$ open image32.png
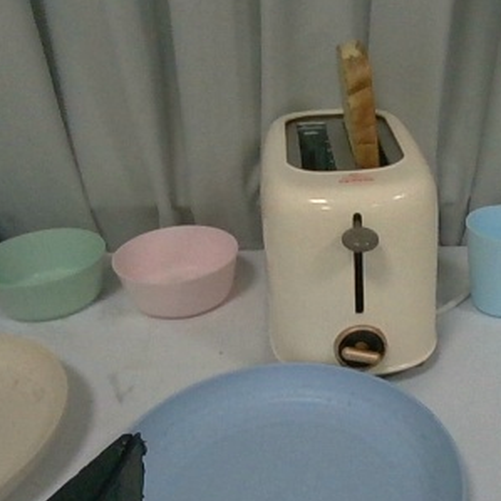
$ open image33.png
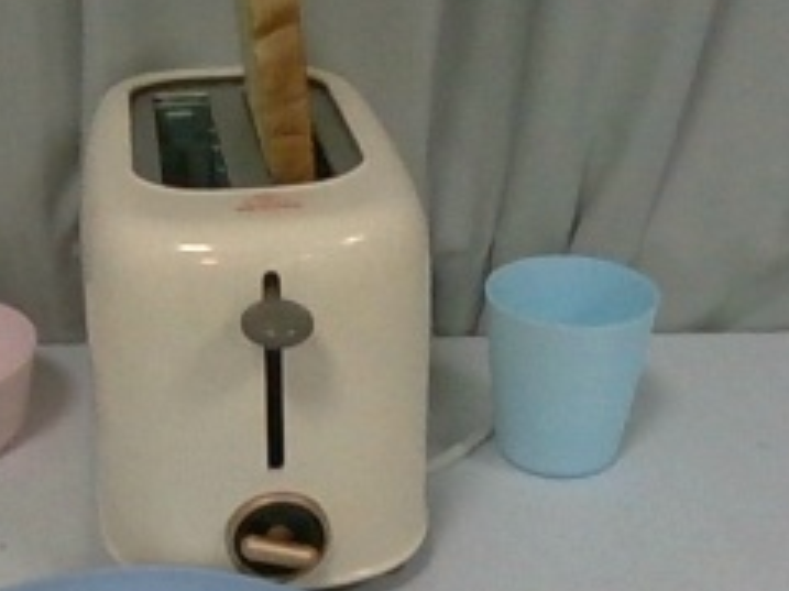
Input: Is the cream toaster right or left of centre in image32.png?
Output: right
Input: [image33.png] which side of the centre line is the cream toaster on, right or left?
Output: left
